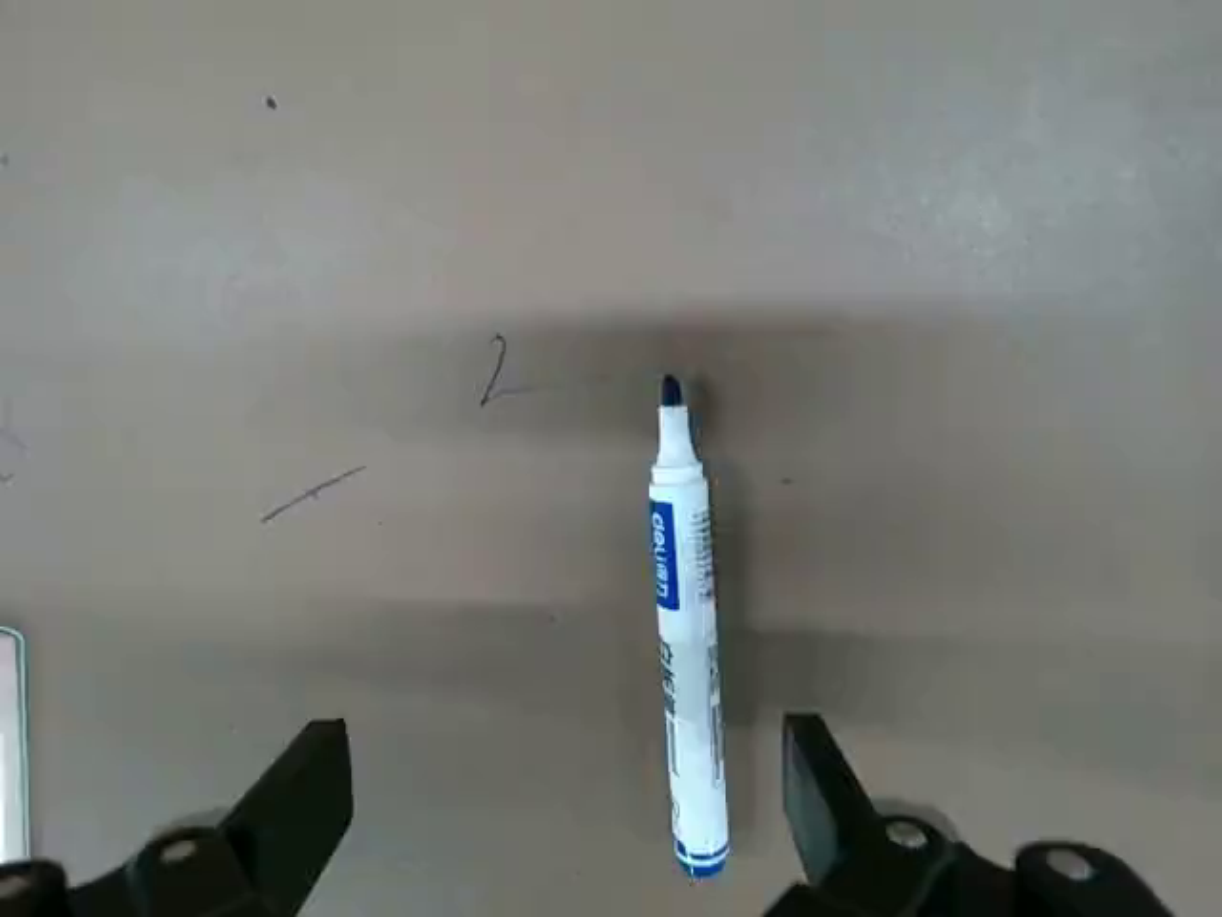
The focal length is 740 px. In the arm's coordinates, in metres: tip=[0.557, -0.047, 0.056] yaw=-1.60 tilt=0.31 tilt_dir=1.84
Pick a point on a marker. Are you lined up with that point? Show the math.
Marker: pixel (688, 669)
Spot straight below the gripper: (638, 621)
Error right in the picture ≈ 0.019 m
Error up in the picture ≈ 0.001 m
Picture right, in the arm's axes = (cos(yaw), sin(yaw)) = (cos(-1.60), sin(-1.60)) = (-0.029, -1.000)
Picture up, in the arm's axes = (-sin(yaw), cos(yaw)) = (1.000, -0.029)
Move = error right × picture right + error up × picture up = 0.019 × (-0.029, -1.000) + 0.001 × (1.000, -0.029) = (0.000, -0.019) m
Goal = tip + move = (0.557, -0.047) + (0.000, -0.019) = (0.557, -0.066) m
Length of the move = √(0.000² + (-0.019)²) = 0.019 m
Lined up (within 0.02 m)? 0.019 < 0.02, so yes
